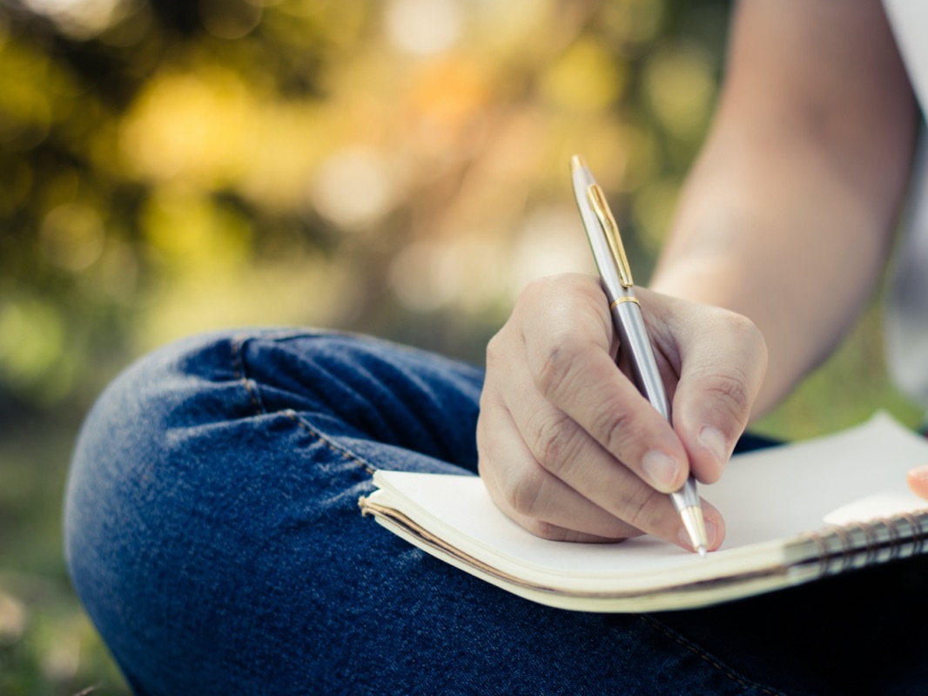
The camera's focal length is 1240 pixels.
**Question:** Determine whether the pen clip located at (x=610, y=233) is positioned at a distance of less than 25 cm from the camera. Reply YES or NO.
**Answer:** NO.

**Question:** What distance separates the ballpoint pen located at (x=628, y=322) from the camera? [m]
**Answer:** 0.370 m.

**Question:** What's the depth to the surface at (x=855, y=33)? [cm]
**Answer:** 57.8 cm.

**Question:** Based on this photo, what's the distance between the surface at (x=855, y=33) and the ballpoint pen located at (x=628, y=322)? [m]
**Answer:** 0.278 m.

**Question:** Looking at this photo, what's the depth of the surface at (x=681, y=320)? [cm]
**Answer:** 38.4 cm.

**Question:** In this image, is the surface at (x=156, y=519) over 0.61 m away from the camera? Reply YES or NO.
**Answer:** NO.

